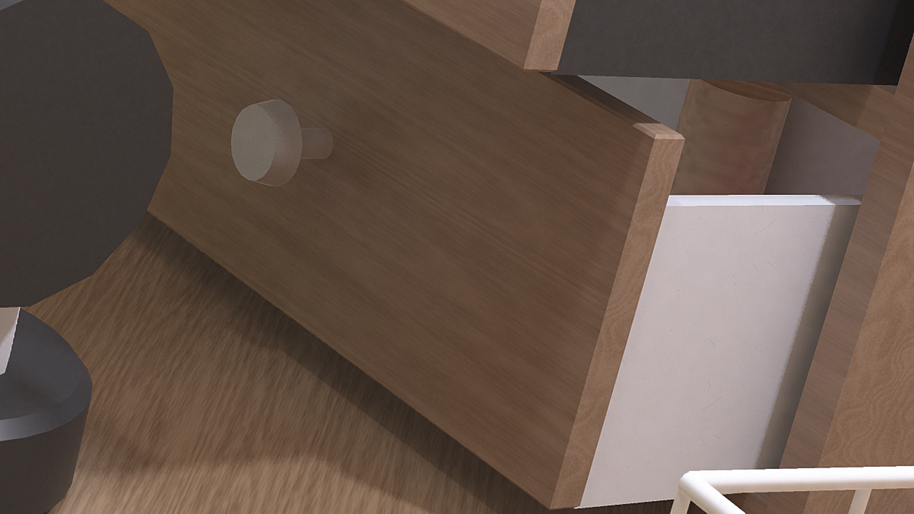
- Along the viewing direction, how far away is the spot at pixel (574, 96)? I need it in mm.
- 845 mm.
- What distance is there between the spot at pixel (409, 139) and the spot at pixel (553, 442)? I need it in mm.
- 112 mm.
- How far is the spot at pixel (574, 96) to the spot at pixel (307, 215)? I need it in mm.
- 134 mm.
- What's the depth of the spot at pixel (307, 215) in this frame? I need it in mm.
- 945 mm.
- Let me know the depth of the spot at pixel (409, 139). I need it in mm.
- 904 mm.
